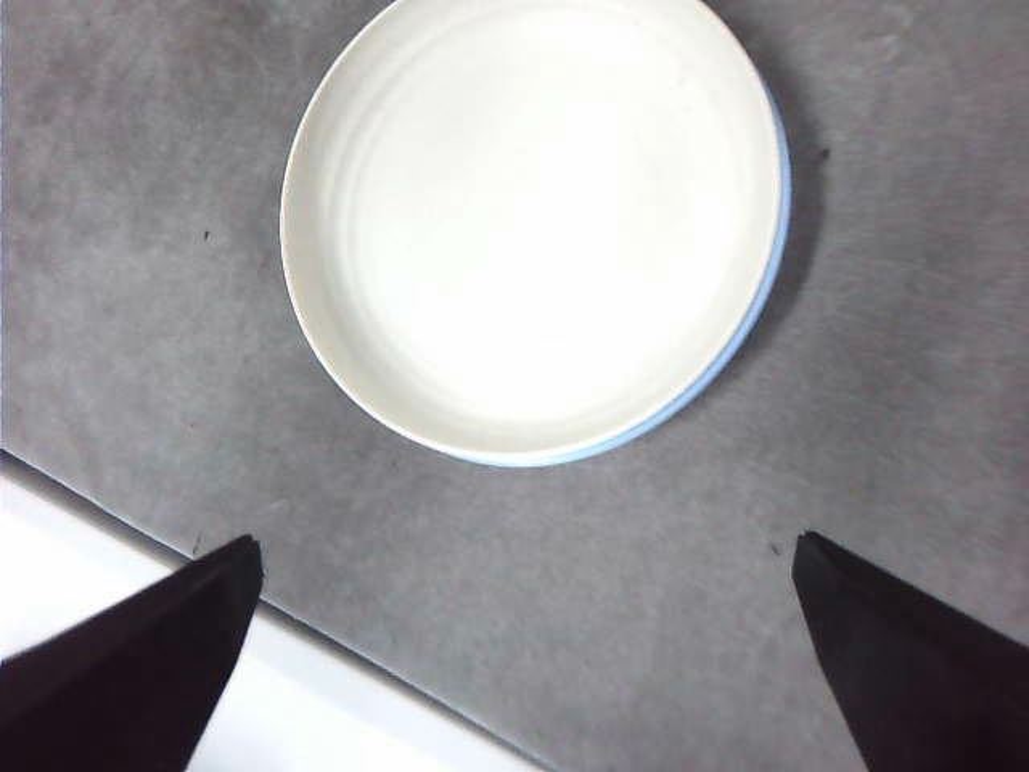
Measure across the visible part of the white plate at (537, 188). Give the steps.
True size ≈ 20.7 cm
Edge pixels: (282, 232), (783, 232)
Size in pixels = 783 - 282 = 501 px
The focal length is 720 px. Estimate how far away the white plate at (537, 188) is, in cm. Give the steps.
Depth = focal length * true size / size in pixels = 720 * 20.7 / 501 = 29.7 cm
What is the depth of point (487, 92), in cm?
31.6
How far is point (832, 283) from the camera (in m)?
0.269
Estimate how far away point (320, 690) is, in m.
0.317
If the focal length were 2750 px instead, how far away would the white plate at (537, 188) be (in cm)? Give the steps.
Depth = focal length * true size / size in pixels = 2750 * 20.7 / 501 = 113.6 cm
